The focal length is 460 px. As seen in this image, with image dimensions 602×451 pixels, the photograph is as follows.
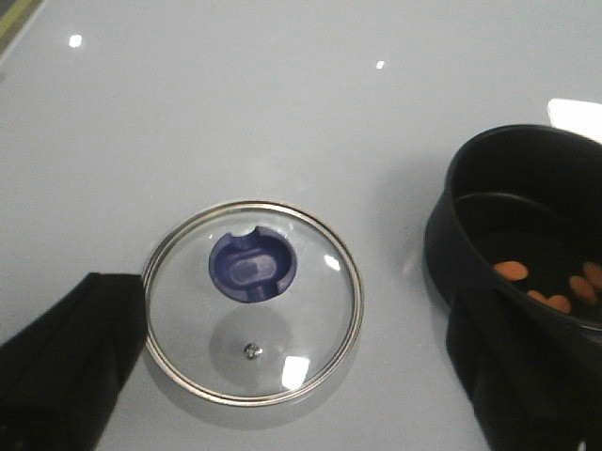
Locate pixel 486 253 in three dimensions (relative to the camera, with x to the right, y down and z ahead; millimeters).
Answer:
(160, 42, 401)

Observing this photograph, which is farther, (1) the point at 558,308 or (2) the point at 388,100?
(2) the point at 388,100

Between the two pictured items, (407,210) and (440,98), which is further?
(440,98)

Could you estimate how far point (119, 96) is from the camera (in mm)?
481

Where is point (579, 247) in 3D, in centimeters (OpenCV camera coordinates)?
(23.8, 3.7, 39.8)

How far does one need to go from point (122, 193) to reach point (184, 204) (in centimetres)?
5.6

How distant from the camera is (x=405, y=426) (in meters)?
0.321

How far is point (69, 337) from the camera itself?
82 mm

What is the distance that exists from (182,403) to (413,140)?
0.323 metres

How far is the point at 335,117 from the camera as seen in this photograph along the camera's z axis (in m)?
0.487

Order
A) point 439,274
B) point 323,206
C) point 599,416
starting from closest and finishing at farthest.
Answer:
point 599,416 < point 439,274 < point 323,206

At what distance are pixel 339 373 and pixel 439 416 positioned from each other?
7.5 cm

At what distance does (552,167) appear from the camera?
1.258 feet

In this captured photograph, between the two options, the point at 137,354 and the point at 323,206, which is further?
the point at 323,206

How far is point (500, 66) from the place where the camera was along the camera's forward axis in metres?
0.556

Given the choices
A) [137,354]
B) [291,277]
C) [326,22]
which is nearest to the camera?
[137,354]

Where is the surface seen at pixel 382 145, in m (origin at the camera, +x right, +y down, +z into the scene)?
(0.082, -0.060, 0.468)

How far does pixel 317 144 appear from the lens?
0.463 m

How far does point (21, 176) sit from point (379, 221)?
323 mm

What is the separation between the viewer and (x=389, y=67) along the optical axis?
54.1 cm

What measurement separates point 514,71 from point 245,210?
0.371 meters

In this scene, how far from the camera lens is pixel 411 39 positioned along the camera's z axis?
1.885ft

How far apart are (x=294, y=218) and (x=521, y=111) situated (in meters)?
0.291
